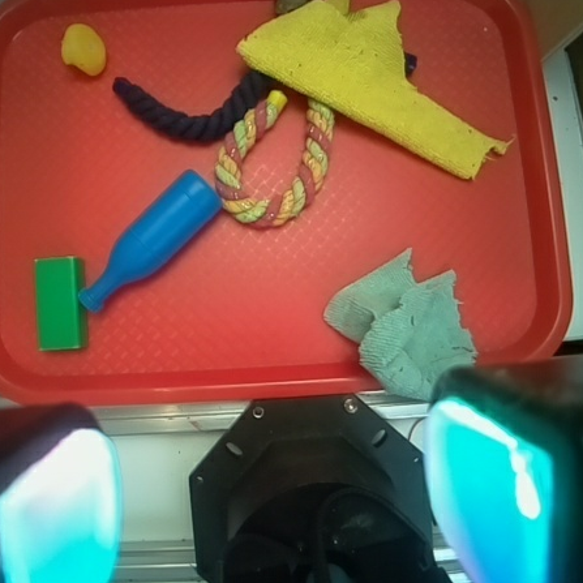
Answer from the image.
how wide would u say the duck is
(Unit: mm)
Around 30 millimeters

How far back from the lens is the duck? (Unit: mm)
Around 285 millimeters

